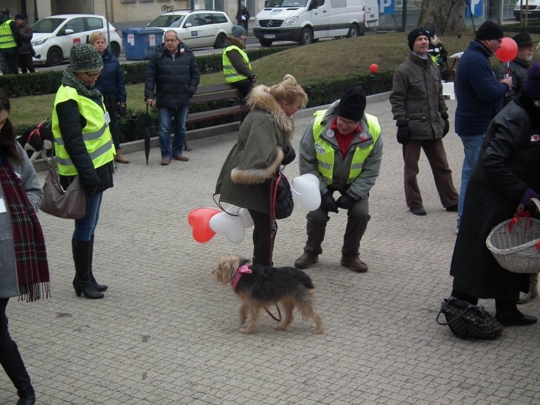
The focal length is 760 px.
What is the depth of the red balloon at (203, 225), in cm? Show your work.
Opposite edges: (203, 207), (203, 243)
Actual size ≈ 29.6 cm
Size in pixels = 243 − 207 = 36 px
Depth = focal length × actual size / size in pixels = 760 × 29.6 / 36 = 624.9 cm
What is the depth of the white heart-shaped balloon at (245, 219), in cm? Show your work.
Opposite edges: (241, 207), (250, 227)
Actual size ≈ 18.2 cm
Size in pixels = √((250 − 241)² + (227 − 207)²) = 22 px
Depth = focal length × actual size / size in pixels = 760 × 18.2 / 22 = 628.7 cm
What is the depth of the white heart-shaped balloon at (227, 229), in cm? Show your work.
Opposite edges: (211, 217), (244, 238)
Actual size ≈ 31.9 cm
Size in pixels = √((244 − 211)² + (238 − 217)²) = 39 px
Depth = focal length × actual size / size in pixels = 760 × 31.9 / 39 = 621.6 cm
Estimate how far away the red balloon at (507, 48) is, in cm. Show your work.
Opposite edges: (506, 37), (506, 62)
Actual size ≈ 30.0 cm
Size in pixels = 62 − 37 = 25 px
Depth = focal length × actual size / size in pixels = 760 × 30.0 / 25 = 912.0 cm
